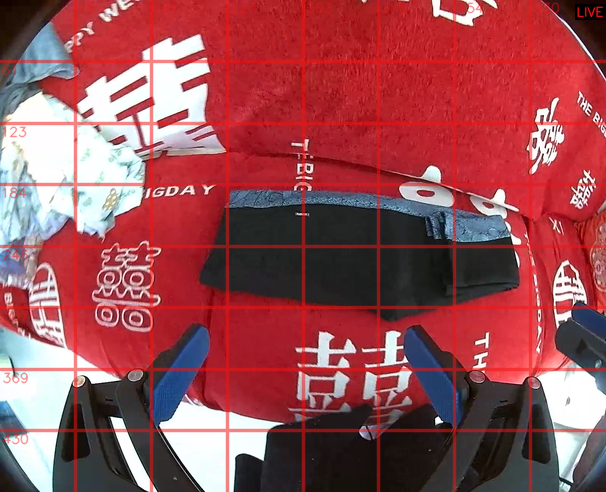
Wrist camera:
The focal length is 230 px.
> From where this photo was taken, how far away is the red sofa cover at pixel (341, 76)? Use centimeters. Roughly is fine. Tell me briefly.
Maybe 27 cm.
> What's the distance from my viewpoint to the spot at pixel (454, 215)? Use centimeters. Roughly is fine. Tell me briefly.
Roughly 36 cm.
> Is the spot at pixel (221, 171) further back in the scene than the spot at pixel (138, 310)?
yes
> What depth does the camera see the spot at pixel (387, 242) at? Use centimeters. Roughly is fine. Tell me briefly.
Somewhere near 36 cm.
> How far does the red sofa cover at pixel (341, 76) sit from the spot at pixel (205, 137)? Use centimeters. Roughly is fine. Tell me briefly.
30 cm or so.
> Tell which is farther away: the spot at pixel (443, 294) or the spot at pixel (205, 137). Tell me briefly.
the spot at pixel (205, 137)
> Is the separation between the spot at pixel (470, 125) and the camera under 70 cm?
yes
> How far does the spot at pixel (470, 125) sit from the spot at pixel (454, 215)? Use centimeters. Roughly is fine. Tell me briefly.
Around 18 cm, point to point.
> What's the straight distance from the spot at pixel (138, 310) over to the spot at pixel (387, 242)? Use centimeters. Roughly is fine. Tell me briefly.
It comes to 46 cm.
